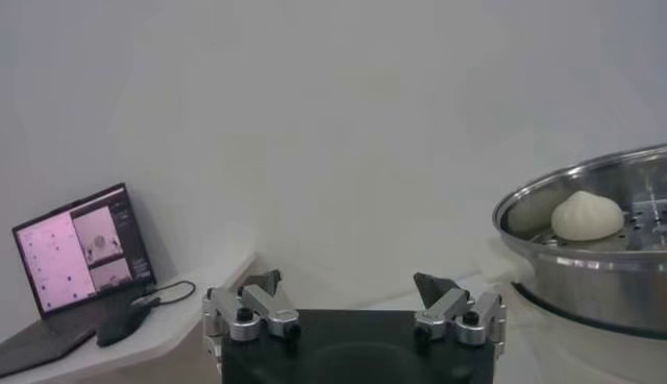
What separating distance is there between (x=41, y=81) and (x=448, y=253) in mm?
1042

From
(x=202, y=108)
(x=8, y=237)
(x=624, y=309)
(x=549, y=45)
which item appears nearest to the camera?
(x=624, y=309)

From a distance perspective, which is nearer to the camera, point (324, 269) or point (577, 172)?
point (577, 172)

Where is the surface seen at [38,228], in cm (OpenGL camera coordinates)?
(-76.0, -8.8, -86.8)

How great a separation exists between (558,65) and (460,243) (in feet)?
1.258

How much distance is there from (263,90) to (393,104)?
0.915 ft

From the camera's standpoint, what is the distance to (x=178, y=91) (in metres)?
0.769

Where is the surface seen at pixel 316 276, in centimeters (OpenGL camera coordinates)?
(-4.4, -19.1, -79.4)

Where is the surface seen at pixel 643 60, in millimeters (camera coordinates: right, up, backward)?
(540, 233, -595)

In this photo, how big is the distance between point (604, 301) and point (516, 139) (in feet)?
1.482

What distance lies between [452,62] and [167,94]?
621mm

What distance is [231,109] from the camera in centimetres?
75.5

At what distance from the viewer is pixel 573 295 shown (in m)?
0.300

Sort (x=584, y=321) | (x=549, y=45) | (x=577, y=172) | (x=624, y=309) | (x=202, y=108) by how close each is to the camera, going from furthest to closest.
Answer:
(x=202, y=108) > (x=549, y=45) > (x=577, y=172) > (x=584, y=321) > (x=624, y=309)

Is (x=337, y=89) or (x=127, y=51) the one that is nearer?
(x=337, y=89)

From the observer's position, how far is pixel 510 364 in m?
0.478

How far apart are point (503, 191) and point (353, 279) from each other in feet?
1.211

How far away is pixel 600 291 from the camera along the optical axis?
0.277 meters

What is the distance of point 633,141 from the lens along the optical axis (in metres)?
0.625

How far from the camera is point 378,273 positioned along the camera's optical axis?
767 millimetres

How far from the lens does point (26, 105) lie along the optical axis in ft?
2.776

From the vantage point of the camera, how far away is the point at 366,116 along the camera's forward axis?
2.322 ft
